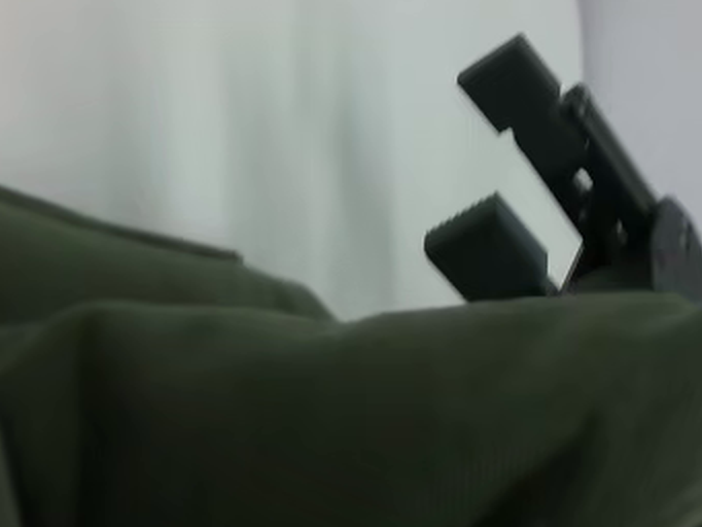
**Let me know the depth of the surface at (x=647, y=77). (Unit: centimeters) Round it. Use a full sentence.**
The z-distance from the camera to the surface at (x=647, y=77) is 73 centimeters.

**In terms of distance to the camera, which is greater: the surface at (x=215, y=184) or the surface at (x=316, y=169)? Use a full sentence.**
In terms of distance to the camera, between the surface at (x=215, y=184) and the surface at (x=316, y=169) the larger belongs to the surface at (x=316, y=169).

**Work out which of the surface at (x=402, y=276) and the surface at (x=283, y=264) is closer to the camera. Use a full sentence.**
Weighing the surface at (x=402, y=276) against the surface at (x=283, y=264) for camera distance, the nearer is the surface at (x=283, y=264).

